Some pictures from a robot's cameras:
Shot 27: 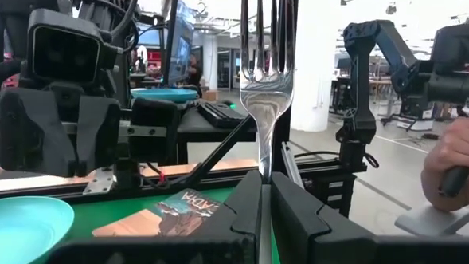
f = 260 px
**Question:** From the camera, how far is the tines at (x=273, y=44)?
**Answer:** approx. 4.4 inches

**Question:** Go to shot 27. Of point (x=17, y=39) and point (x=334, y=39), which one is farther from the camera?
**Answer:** point (x=334, y=39)

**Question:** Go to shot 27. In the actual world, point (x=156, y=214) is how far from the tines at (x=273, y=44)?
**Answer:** approx. 17.9 inches

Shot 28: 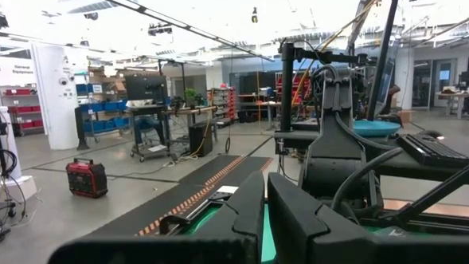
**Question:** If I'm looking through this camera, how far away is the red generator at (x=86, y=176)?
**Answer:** approx. 122.1 inches

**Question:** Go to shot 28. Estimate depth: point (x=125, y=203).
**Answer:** approx. 111.6 inches

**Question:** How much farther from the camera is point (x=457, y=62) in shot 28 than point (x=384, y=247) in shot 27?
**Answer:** 204.9 inches

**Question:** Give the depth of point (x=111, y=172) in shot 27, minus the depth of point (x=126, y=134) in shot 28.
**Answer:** -217.8 inches

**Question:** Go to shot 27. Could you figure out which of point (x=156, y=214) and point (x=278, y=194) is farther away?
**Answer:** point (x=156, y=214)

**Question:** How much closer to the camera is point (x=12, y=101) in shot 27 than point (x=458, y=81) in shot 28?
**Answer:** 197.8 inches

